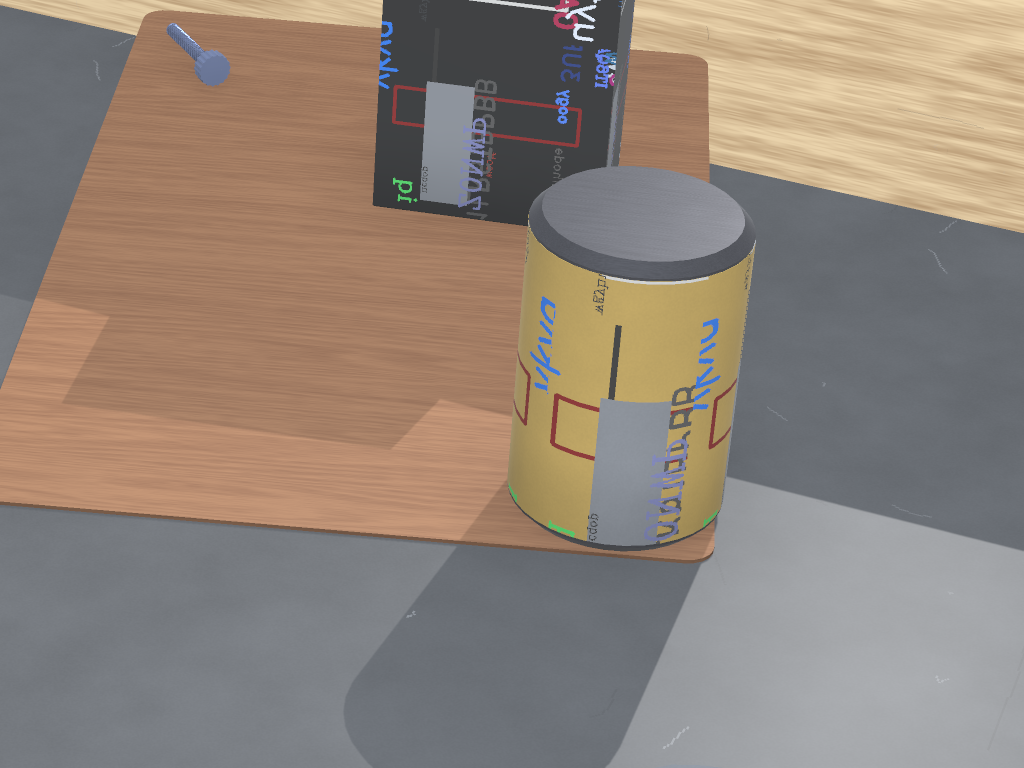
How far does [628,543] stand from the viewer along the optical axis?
990 mm

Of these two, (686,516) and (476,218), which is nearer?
(686,516)

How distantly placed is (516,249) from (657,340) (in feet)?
0.754

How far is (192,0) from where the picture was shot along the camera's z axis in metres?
1.684

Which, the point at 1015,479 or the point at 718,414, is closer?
the point at 718,414

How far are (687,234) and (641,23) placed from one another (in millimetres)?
652

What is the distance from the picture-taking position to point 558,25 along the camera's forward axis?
1.143 metres

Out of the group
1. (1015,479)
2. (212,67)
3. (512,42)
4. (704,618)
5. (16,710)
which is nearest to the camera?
(16,710)

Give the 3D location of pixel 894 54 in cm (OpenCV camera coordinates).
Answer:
(19.8, -17.1, 155.1)

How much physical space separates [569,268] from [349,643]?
0.450 feet

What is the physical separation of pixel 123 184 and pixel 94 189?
0.040 feet

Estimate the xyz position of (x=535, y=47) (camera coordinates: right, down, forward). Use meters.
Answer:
(0.009, -0.129, 1.150)

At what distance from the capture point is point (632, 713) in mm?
923

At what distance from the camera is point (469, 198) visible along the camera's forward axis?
118.7cm

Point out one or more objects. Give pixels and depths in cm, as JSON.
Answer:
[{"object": "bolt", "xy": [206, 61], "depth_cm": 127.2}]

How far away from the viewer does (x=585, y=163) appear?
1.171 m

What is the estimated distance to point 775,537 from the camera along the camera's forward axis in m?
1.013

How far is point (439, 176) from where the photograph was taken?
1184mm
